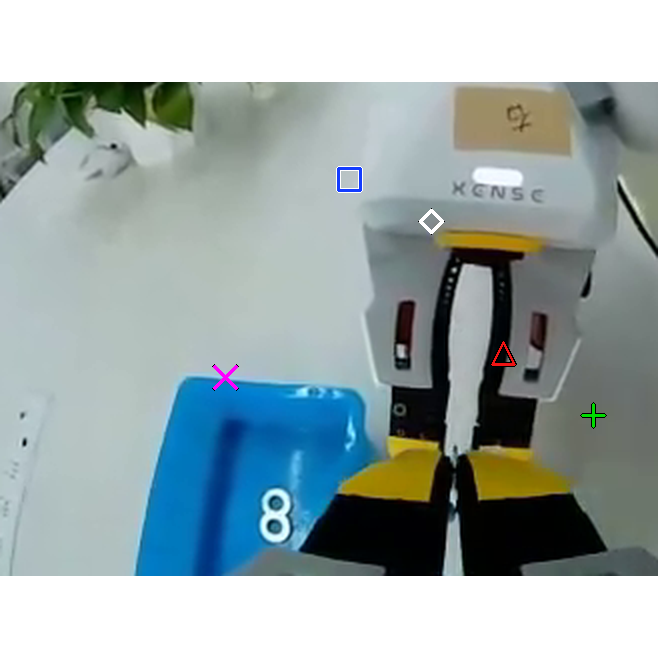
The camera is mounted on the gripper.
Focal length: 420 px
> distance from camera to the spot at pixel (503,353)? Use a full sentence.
Measured from the camera, the spot at pixel (503,353) is 15.0 centimetres away.
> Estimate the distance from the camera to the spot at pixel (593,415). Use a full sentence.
Along the camera's viewing axis, the spot at pixel (593,415) is 23.2 centimetres out.
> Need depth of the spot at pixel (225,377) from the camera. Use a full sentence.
The scene depth at the spot at pixel (225,377) is 32.7 centimetres.
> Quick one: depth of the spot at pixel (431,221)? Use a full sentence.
The spot at pixel (431,221) sits 8.8 centimetres from the camera.
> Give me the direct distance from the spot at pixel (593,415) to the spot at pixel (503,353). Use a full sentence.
Measured in 3D, the distance from the spot at pixel (593,415) to the spot at pixel (503,353) is 13.9 centimetres.
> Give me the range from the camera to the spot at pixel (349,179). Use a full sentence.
The camera sees the spot at pixel (349,179) at a depth of 44.8 centimetres.
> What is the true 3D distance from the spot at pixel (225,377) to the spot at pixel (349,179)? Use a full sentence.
The direct distance between the spot at pixel (225,377) and the spot at pixel (349,179) works out to 25.6 centimetres.
